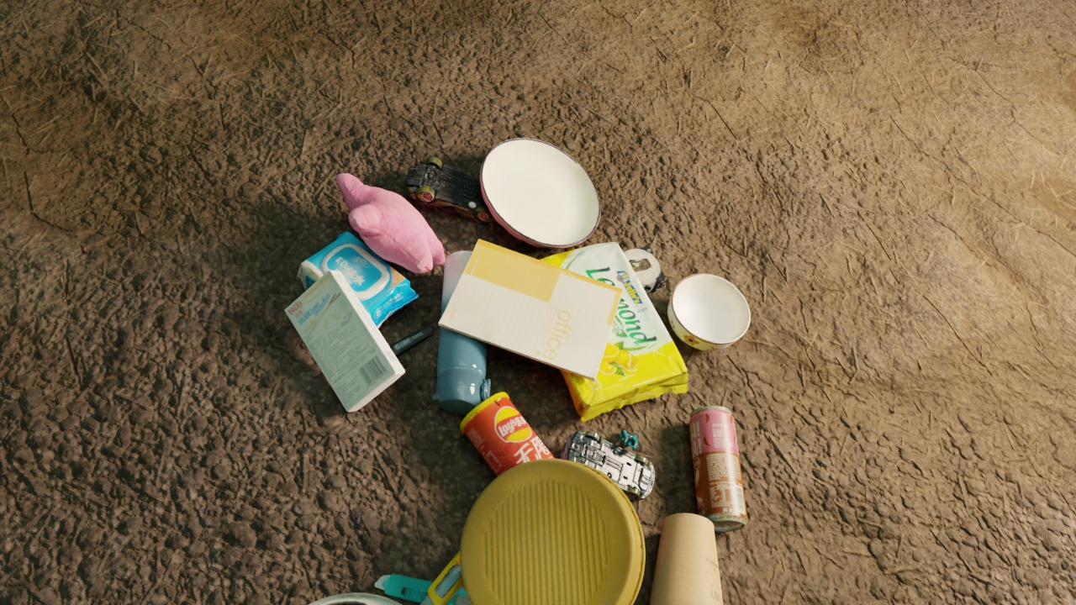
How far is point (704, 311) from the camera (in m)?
1.045
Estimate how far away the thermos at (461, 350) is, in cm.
99.8
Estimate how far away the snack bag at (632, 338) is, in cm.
103.2
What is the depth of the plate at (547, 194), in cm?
113.7
